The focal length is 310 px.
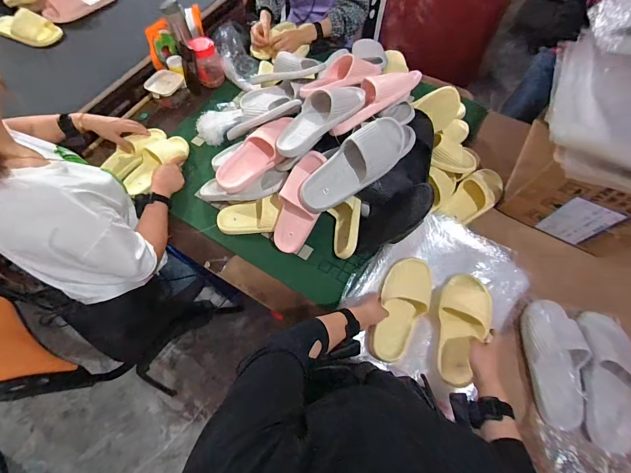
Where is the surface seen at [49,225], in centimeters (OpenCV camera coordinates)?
(-48.5, -1.9, 56.0)

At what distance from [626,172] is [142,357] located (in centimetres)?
130.4

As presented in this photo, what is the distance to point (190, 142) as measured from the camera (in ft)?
3.161

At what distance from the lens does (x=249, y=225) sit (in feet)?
2.737

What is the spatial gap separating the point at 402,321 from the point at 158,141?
0.852 m

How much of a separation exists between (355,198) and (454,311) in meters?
0.343

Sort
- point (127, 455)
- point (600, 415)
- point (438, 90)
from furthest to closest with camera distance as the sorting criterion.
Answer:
point (127, 455)
point (438, 90)
point (600, 415)

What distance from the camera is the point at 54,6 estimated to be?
3.318ft

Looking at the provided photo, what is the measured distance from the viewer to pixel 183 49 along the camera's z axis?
1.007 m

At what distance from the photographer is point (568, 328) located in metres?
0.676

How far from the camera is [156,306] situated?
0.970m

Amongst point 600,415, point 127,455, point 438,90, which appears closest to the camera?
point 600,415

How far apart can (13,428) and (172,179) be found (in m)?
1.202

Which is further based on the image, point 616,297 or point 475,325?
point 616,297

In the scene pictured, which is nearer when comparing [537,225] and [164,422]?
[537,225]

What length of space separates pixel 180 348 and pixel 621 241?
4.862ft

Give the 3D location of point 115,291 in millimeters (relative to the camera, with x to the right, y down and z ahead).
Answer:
(-521, 142, 801)

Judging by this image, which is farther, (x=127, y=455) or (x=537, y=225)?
(x=127, y=455)

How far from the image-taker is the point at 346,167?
0.679 m

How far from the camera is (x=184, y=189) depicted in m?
0.906

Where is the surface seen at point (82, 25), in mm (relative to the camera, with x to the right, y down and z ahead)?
(-797, -723, 1052)

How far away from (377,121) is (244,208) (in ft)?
1.347

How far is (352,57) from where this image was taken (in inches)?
30.75
